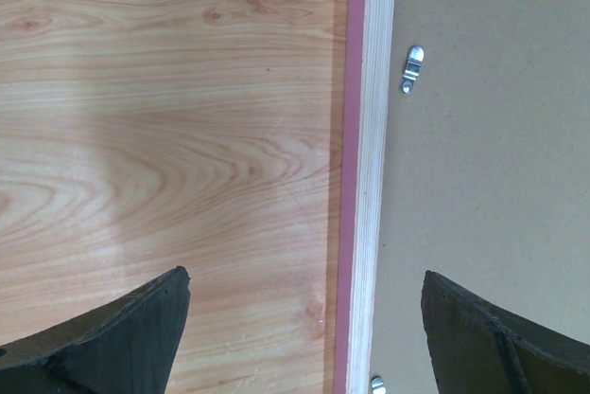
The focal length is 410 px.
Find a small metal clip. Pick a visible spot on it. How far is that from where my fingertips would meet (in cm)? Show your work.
Where the fingertips would meet: pixel (303, 279), depth ~ 14.9 cm
Small metal clip: pixel (415, 54), depth ~ 21.2 cm
Forward = object depth - fingertip depth = 21.2 - 14.9 = 6.3 cm
Right of the fingertips ~ 5.8 cm
Down from the fingertips ~ -10.9 cm
Distance = sqrt(forward**2 + right**2 + down**2) = sqrt(6.3**2 + 5.8**2 + (-10.9)**2) = 13.9 cm
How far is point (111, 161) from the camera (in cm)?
19.1
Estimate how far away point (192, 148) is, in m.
0.201
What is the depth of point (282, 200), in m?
0.224
